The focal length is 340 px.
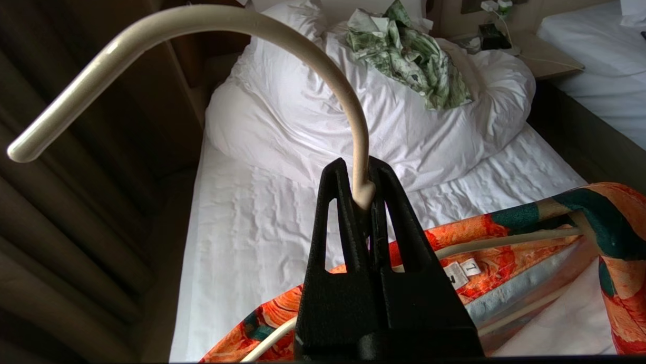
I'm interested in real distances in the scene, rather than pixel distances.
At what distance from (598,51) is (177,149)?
2199mm

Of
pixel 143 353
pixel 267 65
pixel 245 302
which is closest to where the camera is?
pixel 245 302

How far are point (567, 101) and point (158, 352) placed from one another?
2.281m

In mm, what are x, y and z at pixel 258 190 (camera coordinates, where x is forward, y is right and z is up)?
(1148, -217, -28)

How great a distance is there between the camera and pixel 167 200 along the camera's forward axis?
206.6 centimetres

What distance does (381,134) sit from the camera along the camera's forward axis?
97.3 centimetres

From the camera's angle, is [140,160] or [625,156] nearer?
[625,156]

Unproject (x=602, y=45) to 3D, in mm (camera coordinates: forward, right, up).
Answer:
(1548, 1276, 626)

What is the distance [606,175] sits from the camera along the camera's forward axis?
5.404ft

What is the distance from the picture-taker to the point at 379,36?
955 mm

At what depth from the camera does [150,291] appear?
161.3 cm

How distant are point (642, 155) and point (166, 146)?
232.0cm

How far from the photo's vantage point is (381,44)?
948mm

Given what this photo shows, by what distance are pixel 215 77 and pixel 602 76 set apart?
1756mm

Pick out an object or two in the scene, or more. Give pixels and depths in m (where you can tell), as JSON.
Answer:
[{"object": "green leafy cloth", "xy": [405, 48], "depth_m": 0.953}, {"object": "cream wire hanger", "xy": [287, 44]}]

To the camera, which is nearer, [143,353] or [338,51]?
[338,51]

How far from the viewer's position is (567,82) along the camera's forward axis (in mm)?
1738

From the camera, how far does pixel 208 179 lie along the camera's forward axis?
1.223 meters
